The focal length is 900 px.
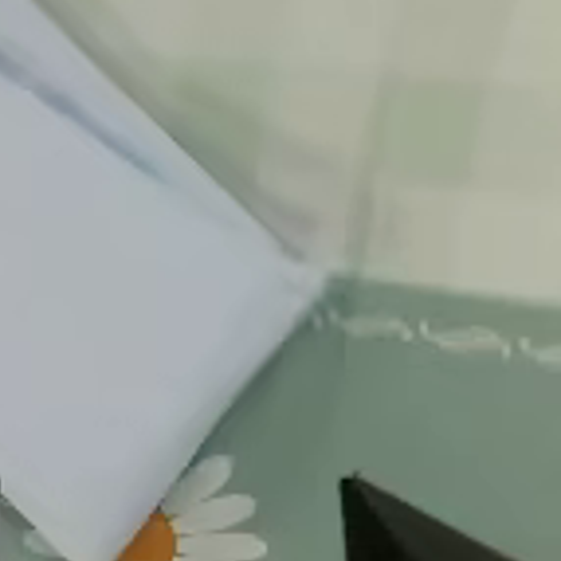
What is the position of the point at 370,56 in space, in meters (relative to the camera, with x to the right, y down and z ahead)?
(0.033, -0.082, 0.344)

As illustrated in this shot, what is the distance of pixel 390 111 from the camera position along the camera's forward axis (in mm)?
345

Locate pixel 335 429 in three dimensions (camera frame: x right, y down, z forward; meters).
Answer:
(0.022, 0.060, 0.367)

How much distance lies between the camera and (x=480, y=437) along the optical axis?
1.149 ft

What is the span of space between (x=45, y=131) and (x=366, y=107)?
0.137 meters

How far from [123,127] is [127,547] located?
188 mm

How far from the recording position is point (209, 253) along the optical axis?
0.372 m

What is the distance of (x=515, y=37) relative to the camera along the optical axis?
33.0 cm

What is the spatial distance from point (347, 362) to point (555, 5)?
14.6 centimetres

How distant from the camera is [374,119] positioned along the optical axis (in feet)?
1.138

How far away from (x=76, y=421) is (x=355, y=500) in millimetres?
237

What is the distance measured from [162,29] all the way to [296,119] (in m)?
0.067

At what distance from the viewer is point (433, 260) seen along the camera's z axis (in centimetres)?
34.7

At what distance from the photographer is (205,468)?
0.388 metres

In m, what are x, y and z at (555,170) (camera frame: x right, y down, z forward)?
(0.095, -0.038, 0.332)

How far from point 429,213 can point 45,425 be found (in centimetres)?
19.5

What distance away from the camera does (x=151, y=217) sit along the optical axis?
376mm

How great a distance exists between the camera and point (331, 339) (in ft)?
1.190
